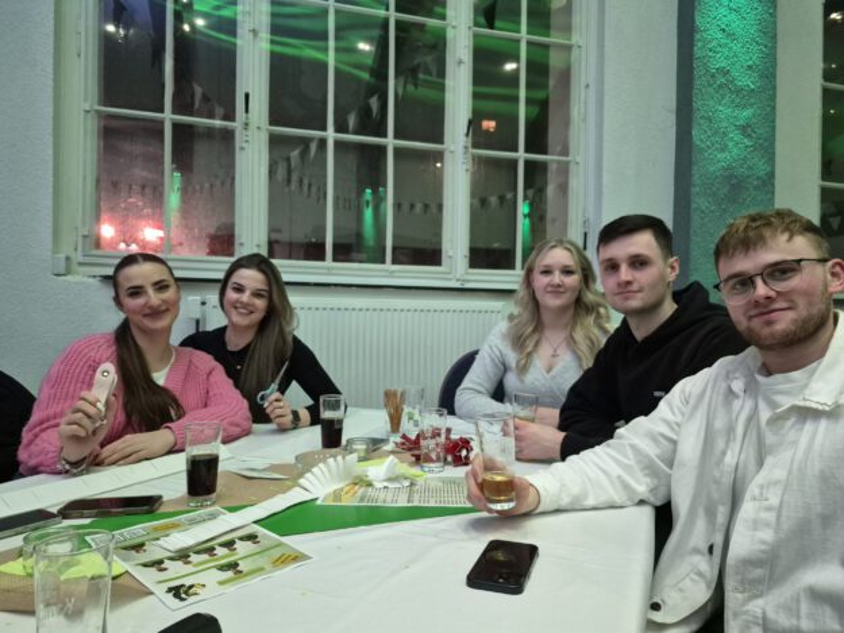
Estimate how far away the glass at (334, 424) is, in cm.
146.7
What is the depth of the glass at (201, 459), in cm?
103.3
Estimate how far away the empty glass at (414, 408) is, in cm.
163.7
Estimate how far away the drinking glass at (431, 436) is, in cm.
126.5
